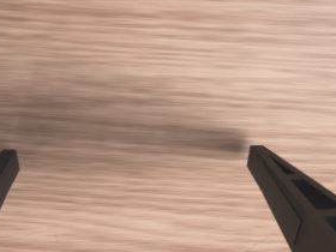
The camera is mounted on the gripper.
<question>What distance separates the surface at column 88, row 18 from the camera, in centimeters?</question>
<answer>9 cm</answer>
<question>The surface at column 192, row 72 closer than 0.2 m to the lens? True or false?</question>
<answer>true</answer>
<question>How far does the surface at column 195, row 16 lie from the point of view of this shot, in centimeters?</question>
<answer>9 cm</answer>
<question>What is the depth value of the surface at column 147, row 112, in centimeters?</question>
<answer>11 cm</answer>
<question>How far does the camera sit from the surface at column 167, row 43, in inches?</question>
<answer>4 in</answer>
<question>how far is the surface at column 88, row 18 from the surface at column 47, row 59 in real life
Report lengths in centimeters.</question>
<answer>2 cm</answer>
